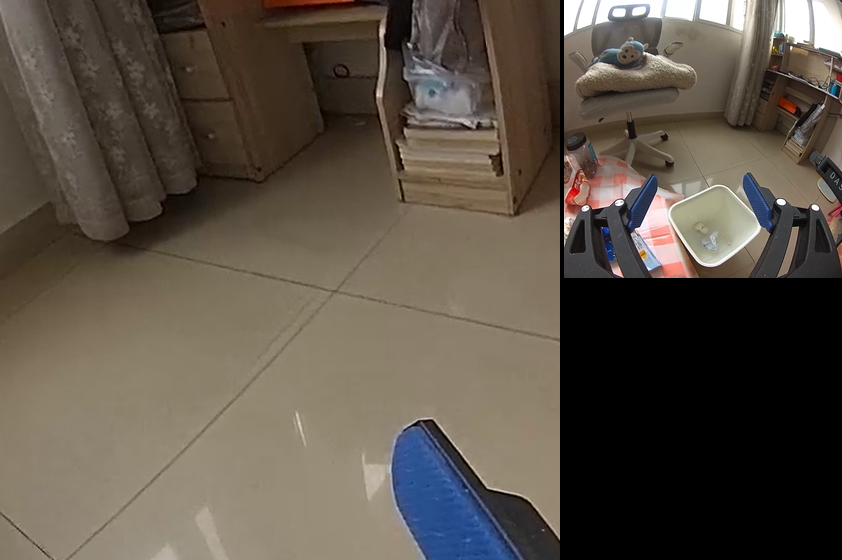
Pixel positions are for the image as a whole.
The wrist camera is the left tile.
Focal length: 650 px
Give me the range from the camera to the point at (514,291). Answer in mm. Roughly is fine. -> 948
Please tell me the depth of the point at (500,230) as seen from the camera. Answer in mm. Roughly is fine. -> 1086
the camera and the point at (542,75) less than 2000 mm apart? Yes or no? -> yes
